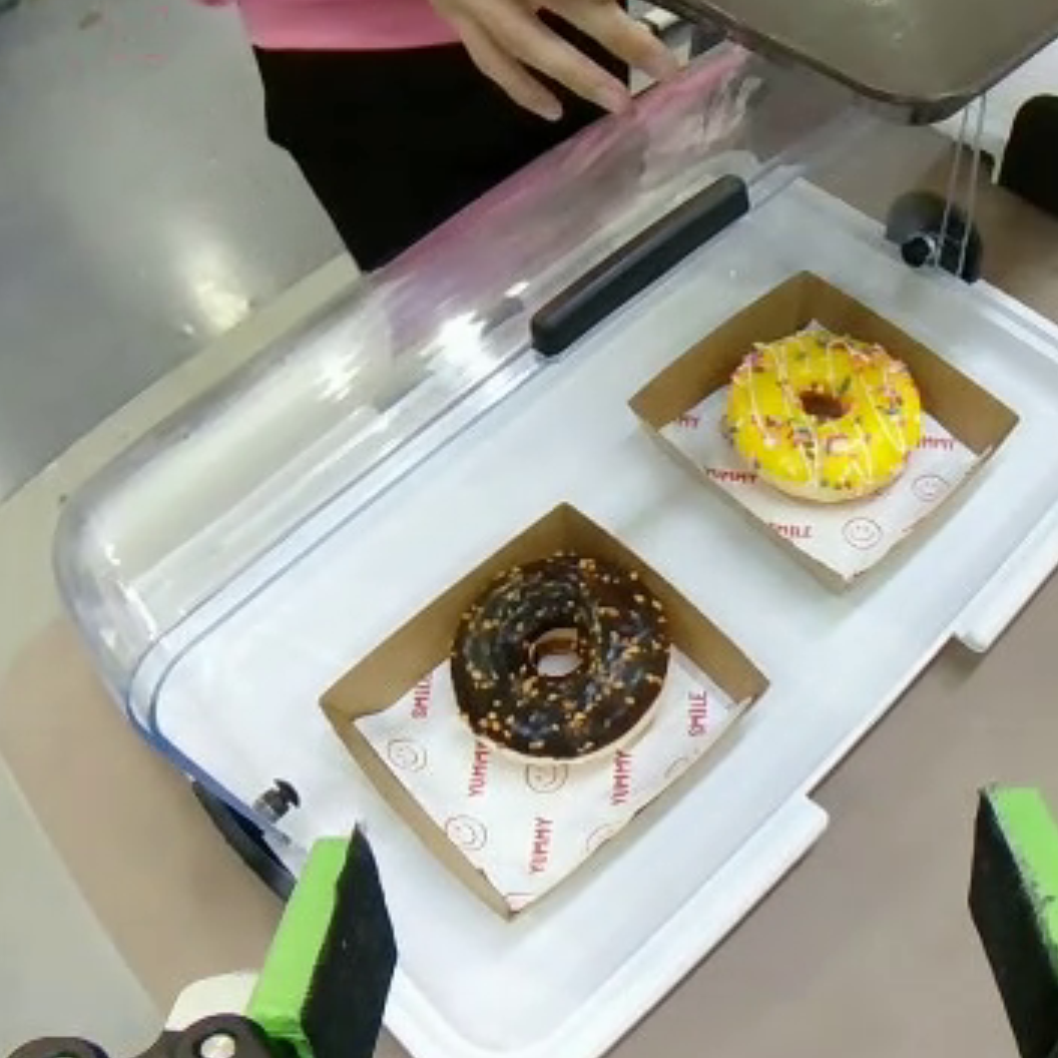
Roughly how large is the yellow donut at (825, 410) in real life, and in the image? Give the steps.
True span ≈ 9.2 cm
Edge pixels: (731, 390), (916, 445)
Span in pixels = √((916 - 731)² + (445 - 390)²) = 193 px
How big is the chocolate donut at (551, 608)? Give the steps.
True span ≈ 9.2 cm
Edge pixels: (452, 656), (668, 656)
Span in pixels = 668 - 452 = 216 px
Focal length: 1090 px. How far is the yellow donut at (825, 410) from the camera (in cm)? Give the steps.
Depth = focal length × true span / span in pixels = 1090 × 9.2 / 193 = 52.0 cm
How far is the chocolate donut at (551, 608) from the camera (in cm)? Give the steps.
Depth = focal length × true span / span in pixels = 1090 × 9.2 / 216 = 46.4 cm
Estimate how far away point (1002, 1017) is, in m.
0.387
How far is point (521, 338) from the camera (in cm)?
33.7
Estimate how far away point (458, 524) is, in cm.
51.7
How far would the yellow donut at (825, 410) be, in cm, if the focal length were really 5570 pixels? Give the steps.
Depth = focal length × true span / span in pixels = 5570 × 9.2 / 193 = 265.5 cm
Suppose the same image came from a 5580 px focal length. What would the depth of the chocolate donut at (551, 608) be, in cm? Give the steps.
Depth = focal length × true span / span in pixels = 5580 × 9.2 / 216 = 237.7 cm
